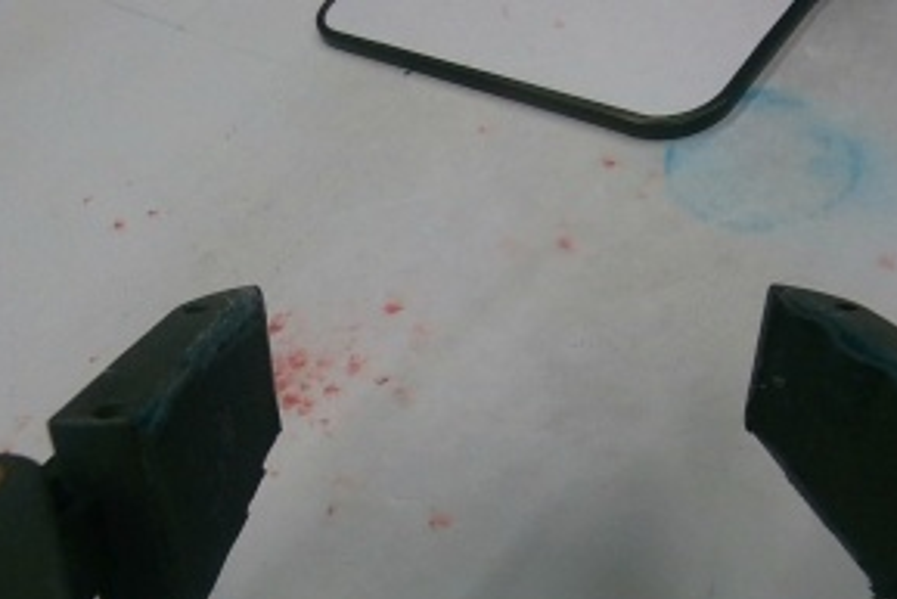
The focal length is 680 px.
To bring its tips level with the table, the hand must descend 4.0 centimeters.
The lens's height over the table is 12.8 centimeters.
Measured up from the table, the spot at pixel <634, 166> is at 0.0 centimeters.
